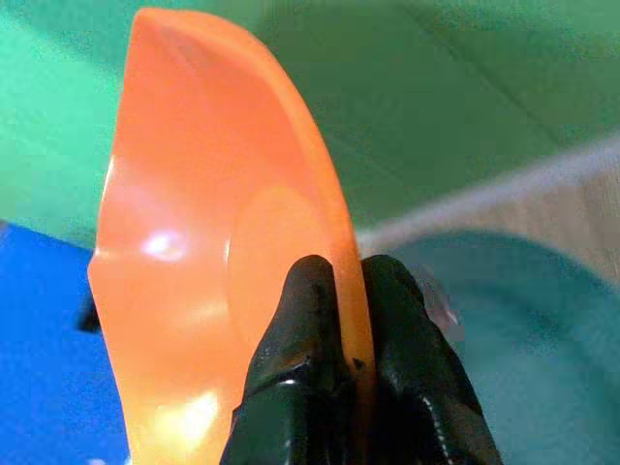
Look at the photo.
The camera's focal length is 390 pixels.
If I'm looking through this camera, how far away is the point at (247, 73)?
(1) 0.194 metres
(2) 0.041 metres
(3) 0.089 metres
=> 3
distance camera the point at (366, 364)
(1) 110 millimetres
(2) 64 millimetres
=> 2
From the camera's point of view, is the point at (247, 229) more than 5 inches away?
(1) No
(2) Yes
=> 2
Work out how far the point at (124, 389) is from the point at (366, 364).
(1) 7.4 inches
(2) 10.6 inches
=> 1
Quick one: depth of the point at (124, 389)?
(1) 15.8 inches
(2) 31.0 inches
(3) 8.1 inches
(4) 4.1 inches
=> 3
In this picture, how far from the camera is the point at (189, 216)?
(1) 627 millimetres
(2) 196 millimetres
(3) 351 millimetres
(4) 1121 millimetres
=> 2
